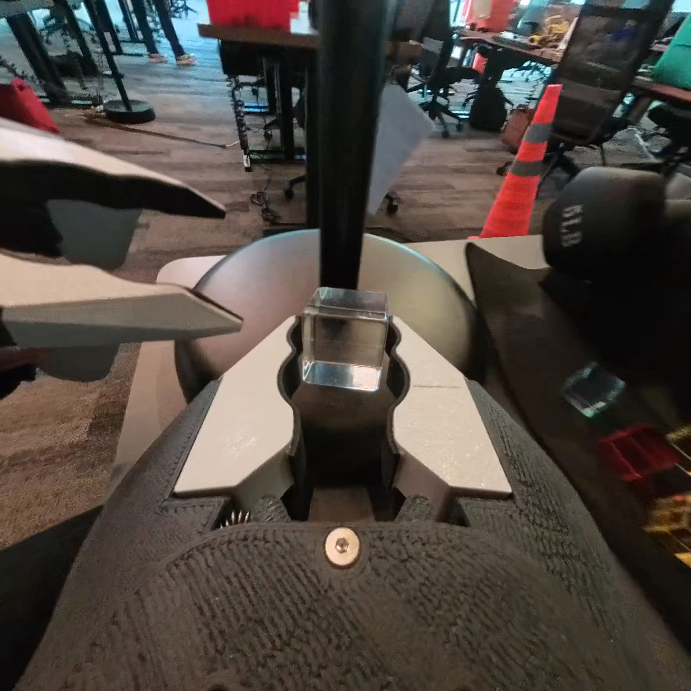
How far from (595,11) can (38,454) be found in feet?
10.687

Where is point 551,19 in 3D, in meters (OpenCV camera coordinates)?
(1.910, -3.026, 2.691)

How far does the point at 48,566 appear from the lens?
0.904ft

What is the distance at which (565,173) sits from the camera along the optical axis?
2537mm

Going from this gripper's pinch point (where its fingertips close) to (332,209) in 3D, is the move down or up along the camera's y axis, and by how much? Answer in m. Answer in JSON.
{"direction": "up", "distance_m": 0.061}

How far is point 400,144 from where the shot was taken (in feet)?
4.107

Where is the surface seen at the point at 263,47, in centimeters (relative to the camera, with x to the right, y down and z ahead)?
(-27.1, -98.3, 95.7)

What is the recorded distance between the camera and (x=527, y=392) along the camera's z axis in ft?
0.699

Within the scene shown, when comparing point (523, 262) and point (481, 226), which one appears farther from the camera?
point (481, 226)

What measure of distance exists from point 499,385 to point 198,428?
0.728 ft

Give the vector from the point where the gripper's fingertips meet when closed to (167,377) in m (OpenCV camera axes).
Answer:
(-0.129, 0.037, 0.058)

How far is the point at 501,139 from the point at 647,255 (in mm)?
3823

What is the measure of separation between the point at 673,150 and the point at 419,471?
3684mm

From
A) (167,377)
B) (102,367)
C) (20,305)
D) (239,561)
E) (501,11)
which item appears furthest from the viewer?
(501,11)

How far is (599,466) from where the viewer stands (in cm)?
18.8

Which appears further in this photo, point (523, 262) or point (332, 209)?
point (523, 262)

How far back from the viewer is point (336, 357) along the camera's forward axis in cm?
13.2

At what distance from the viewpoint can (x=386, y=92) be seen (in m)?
1.090

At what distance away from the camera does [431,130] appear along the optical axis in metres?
1.241

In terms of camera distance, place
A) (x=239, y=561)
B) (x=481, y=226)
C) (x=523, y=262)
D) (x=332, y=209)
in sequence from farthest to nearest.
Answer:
(x=481, y=226) > (x=523, y=262) > (x=332, y=209) > (x=239, y=561)

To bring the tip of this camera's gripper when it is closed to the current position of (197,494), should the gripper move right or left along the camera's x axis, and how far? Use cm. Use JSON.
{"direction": "left", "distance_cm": 3.2}

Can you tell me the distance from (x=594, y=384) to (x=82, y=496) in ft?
3.521

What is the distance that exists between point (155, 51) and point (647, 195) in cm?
629.5

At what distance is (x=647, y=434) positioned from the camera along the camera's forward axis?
18.5 centimetres

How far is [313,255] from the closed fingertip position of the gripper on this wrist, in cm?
13.0

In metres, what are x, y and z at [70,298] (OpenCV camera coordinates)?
(-0.080, -0.014, 0.085)

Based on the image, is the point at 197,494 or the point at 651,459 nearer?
the point at 197,494
